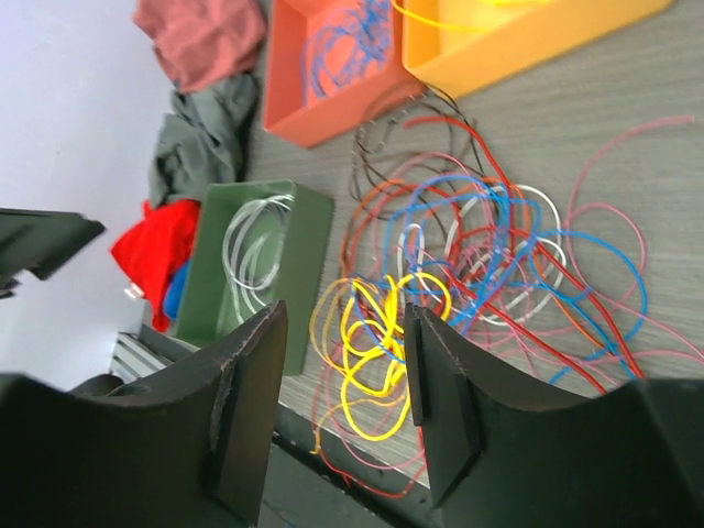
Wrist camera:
Q: What distance separates the spot at pixel (286, 486) from the camera?
A: 43.3 centimeters
Q: If you measured from the camera, would the spot at pixel (628, 46) or the spot at pixel (321, 144) be closer?
A: the spot at pixel (628, 46)
Q: Let me know the depth of the spot at pixel (420, 495).
A: 35.0 centimeters
